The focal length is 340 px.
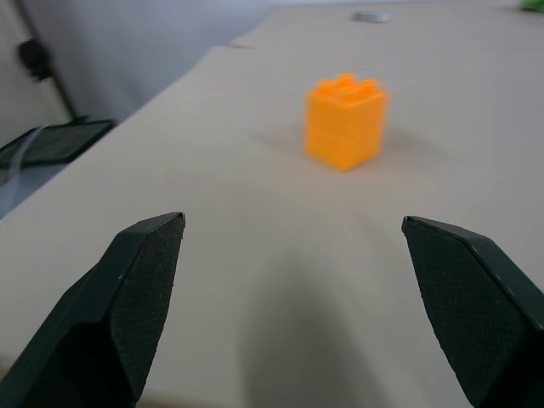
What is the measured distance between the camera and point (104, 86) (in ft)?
2.72

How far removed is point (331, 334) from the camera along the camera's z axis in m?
0.11

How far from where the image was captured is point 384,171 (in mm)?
190

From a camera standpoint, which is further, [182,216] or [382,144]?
[382,144]

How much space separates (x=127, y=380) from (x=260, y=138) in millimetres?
188

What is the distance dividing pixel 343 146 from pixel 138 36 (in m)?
0.84

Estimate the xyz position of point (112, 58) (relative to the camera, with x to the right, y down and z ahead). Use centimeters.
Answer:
(-39.6, -36.6, 82.3)

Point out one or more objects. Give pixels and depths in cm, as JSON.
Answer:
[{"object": "orange cube", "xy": [346, 123], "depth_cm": 18.5}]

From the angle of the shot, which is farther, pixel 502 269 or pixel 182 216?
pixel 182 216

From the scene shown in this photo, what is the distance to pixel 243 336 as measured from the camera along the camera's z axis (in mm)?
114

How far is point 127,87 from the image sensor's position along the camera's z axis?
851mm

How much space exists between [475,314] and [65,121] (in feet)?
3.02

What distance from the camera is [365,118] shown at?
0.612 feet

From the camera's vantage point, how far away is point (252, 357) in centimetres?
10.8

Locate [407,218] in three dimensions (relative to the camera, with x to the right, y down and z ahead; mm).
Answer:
(41, 4, 101)

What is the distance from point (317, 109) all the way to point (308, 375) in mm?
147

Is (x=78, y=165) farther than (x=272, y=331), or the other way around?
(x=78, y=165)

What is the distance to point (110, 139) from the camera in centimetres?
25.5
